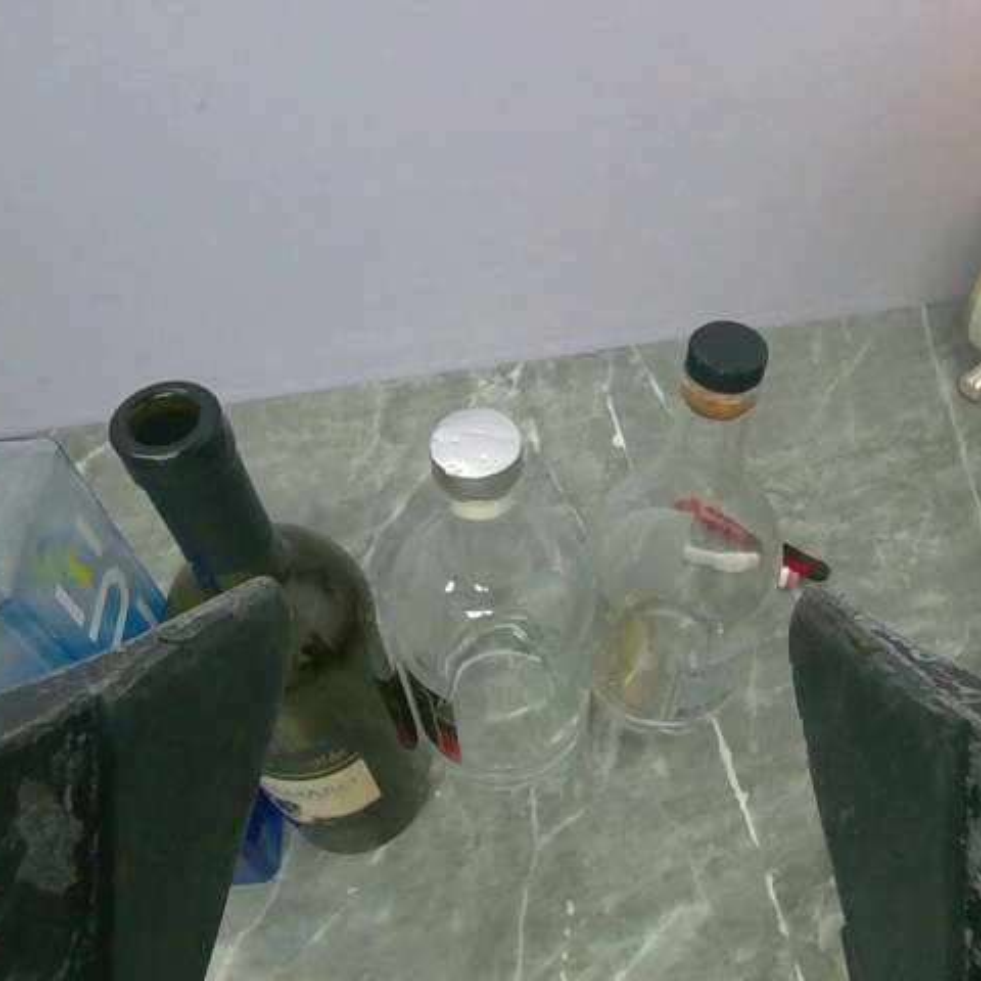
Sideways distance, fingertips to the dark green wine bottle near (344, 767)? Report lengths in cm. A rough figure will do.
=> My estimate is 9 centimetres to the left.
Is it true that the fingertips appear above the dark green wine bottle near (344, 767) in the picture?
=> Yes.
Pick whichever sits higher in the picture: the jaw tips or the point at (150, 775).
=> The jaw tips are higher in the picture.
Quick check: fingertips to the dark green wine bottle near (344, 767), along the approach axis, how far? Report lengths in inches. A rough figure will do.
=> 2 inches in the pointing direction.
